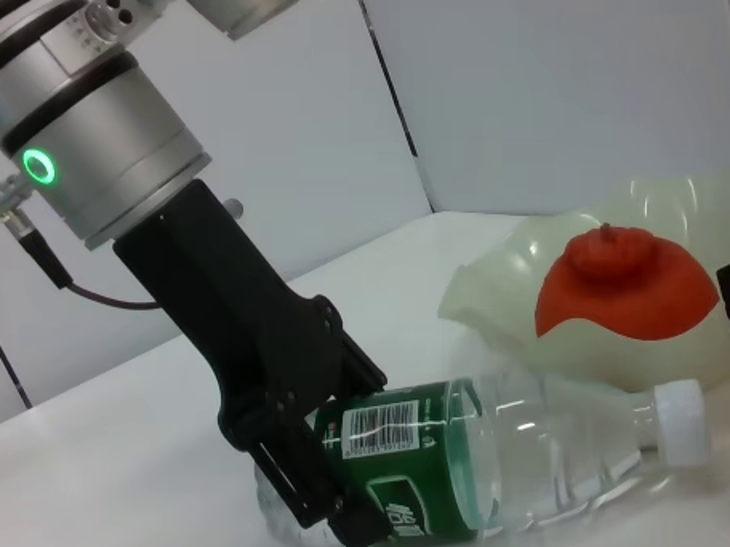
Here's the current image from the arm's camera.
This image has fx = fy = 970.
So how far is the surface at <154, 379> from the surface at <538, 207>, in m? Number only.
0.33
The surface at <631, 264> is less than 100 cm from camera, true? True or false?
True
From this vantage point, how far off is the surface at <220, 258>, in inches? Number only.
14
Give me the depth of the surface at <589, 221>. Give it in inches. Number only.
23
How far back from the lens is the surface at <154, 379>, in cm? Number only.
75
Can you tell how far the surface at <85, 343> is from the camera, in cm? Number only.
83
